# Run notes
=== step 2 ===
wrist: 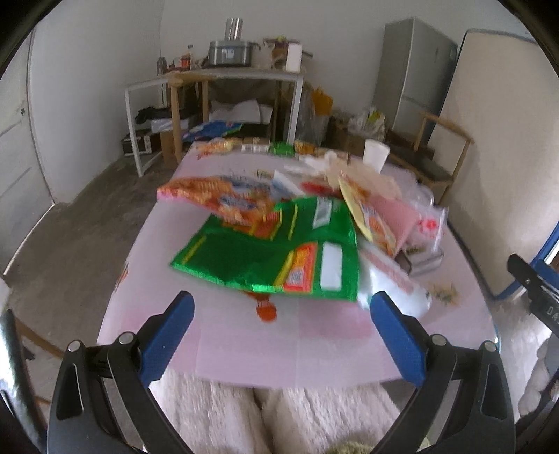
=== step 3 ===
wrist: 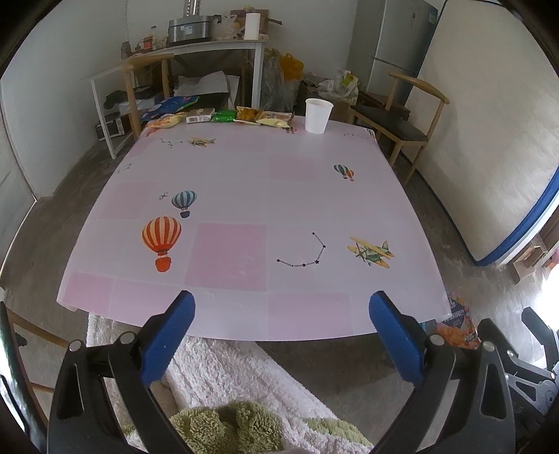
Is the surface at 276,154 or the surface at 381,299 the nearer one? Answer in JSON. {"result": "surface at 381,299"}
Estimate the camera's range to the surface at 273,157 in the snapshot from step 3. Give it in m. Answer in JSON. {"result_m": 0.40}
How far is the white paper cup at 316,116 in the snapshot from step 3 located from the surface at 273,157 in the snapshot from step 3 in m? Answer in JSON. {"result_m": 0.18}
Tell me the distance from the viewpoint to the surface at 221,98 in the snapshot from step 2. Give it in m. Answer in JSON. {"result_m": 1.70}
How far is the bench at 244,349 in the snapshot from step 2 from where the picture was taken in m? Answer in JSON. {"result_m": 0.19}
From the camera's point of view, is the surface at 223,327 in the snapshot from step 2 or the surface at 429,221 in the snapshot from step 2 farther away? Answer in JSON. {"result": "surface at 429,221 in the snapshot from step 2"}
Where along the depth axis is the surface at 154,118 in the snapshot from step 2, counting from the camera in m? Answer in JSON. {"result_m": 1.09}
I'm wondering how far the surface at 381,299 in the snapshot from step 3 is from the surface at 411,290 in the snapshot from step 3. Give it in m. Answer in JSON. {"result_m": 0.20}
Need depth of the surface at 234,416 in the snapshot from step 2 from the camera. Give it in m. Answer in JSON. {"result_m": 0.16}
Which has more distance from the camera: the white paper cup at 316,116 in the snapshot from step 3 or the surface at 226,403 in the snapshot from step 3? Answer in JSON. {"result": "white paper cup at 316,116 in the snapshot from step 3"}
